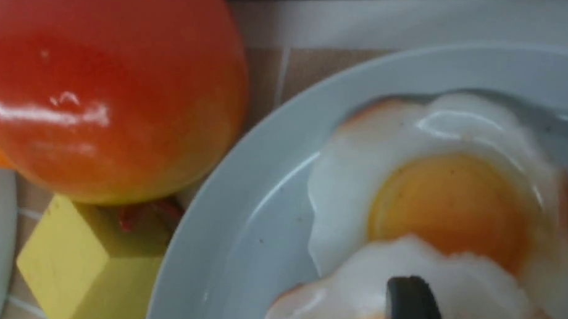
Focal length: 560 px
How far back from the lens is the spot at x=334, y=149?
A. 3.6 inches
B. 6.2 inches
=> B
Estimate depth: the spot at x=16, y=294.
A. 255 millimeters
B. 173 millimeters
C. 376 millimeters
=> A
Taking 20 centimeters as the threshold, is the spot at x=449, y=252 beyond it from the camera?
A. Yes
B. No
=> B
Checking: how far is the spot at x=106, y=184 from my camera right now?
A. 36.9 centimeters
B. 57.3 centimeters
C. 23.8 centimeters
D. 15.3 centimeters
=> D
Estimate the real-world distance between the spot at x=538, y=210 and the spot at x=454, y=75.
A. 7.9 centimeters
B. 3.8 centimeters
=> B
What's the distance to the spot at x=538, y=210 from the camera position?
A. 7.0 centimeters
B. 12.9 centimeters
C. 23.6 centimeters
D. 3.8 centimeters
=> B
